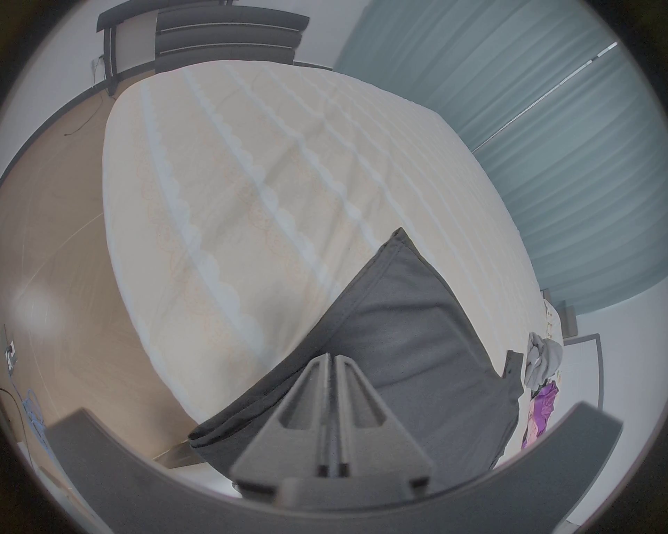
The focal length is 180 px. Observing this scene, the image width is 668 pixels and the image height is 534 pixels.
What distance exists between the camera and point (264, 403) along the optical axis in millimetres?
106

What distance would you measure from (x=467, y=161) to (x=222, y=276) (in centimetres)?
97.4

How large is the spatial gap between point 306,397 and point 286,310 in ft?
0.27

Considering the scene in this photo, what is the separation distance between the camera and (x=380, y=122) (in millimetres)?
325

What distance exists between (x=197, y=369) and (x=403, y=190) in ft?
1.05

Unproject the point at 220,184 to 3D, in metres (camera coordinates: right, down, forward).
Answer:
(-0.103, -0.075, 0.140)

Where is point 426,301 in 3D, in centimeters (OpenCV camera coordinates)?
(10.9, 4.1, 19.4)

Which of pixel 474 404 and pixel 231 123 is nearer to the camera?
pixel 231 123

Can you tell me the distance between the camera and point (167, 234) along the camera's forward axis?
0.11 meters

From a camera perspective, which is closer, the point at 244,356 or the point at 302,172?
the point at 244,356

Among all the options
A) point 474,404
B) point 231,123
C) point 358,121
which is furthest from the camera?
point 358,121

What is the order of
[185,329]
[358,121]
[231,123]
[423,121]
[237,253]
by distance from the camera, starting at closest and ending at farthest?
1. [185,329]
2. [237,253]
3. [231,123]
4. [358,121]
5. [423,121]

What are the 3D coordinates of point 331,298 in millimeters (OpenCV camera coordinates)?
(-1, 27, 157)

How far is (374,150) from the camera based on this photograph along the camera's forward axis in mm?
264

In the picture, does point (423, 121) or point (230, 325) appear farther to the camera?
point (423, 121)

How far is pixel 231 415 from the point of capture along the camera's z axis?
0.10 metres

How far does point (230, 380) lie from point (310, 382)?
7.9cm

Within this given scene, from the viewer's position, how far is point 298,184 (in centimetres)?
17.7

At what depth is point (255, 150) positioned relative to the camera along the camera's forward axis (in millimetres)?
166

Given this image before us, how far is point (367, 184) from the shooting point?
223mm

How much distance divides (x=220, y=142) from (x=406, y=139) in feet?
1.27

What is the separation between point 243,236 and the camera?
139 millimetres

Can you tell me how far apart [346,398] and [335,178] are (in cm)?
21.0
